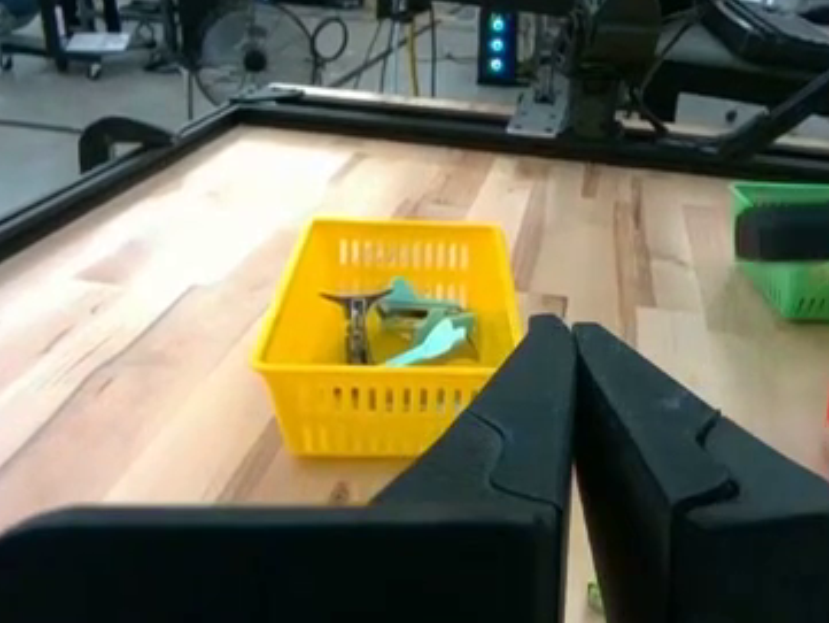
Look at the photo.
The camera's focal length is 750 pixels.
Please indicate whether the robot's gripper is to the left or right of the green basket located at (814, 293) in the image. -> left
If the gripper travels 200 mm the way it's pointing, do its fingertips pass the point level with the green basket located at (814, 293)? Answer yes or no. -> No
